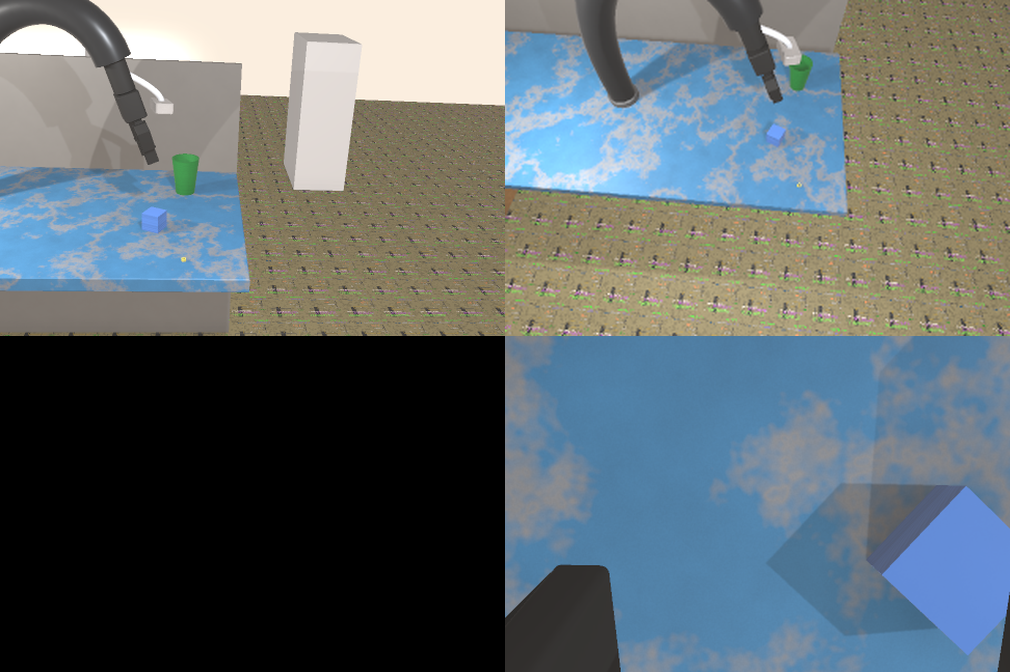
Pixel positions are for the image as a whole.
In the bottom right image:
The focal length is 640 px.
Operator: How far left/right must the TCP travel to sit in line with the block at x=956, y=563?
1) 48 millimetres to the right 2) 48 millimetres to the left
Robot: 1)
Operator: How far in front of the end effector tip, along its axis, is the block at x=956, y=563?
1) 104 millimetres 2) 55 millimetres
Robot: 1)
